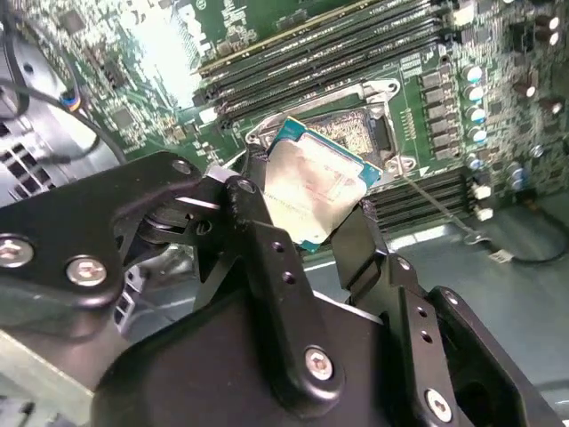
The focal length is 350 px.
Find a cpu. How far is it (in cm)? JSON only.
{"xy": [313, 189], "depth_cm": 14.4}
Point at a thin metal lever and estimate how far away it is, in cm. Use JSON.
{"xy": [424, 194], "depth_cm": 25.7}
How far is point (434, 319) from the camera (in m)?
0.09
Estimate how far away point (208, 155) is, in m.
0.25
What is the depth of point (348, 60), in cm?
20.5
